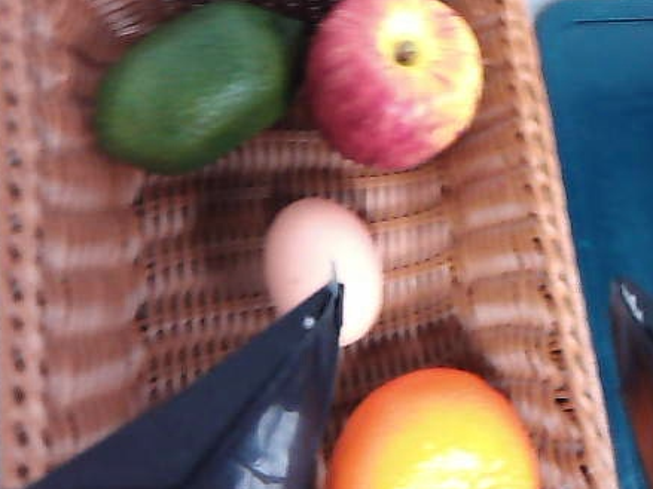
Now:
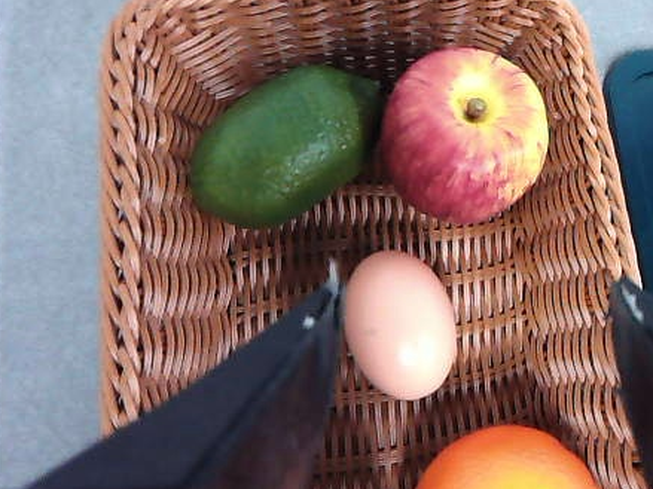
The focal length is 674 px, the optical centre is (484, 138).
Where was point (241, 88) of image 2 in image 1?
[147, 24]
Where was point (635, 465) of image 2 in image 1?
[559, 401]
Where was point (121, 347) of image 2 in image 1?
[18, 300]
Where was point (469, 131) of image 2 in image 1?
[399, 74]
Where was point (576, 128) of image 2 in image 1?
[506, 74]
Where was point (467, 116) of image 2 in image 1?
[397, 59]
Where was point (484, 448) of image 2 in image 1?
[411, 390]
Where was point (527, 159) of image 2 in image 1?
[457, 104]
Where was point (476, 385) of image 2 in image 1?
[402, 331]
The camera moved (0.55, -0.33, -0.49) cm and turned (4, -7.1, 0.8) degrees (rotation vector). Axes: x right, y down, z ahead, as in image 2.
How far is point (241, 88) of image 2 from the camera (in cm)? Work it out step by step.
Same point in image 1: (147, 24)
Lens distortion: small
Without the rotation = (147, 24) rotated by (-4, 7.1, -0.8) degrees = (247, 80)
Shift in y = 80 − 88 = -8 px, too small to triangulate
Depth by eye ≈ 31.6 cm
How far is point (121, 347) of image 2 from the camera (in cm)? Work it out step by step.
Same point in image 1: (18, 300)
Lens distortion: small
Without the rotation = (18, 300) rotated by (-4, 7.1, -0.8) degrees = (127, 343)
Shift in x = 127 − 121 = 6 px, too small to triangulate
Depth by eye ≈ 23.3 cm
